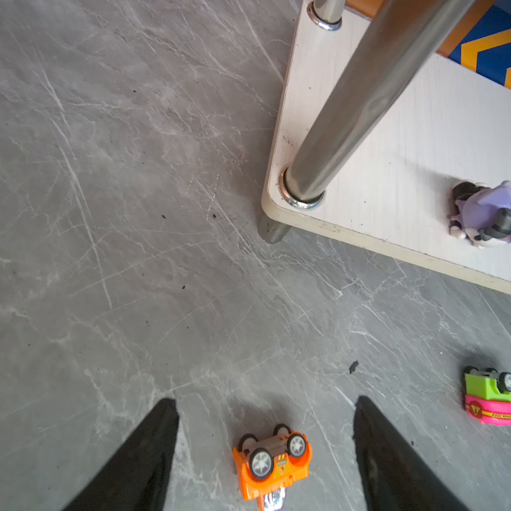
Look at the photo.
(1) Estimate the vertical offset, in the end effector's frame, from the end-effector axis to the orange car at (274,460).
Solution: The TCP, moving up or down in the gripper frame to center on the orange car at (274,460), needs to go 8.1 cm down.
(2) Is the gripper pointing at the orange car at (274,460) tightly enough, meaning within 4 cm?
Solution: No
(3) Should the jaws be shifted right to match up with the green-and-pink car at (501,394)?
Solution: Yes
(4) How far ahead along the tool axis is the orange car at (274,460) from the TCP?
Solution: 3.2 cm more.
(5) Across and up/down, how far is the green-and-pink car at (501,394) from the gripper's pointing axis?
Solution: It's 18.3 cm to the right and 10.3 cm down.
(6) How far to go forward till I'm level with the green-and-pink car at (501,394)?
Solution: Roughly 8.6 cm.
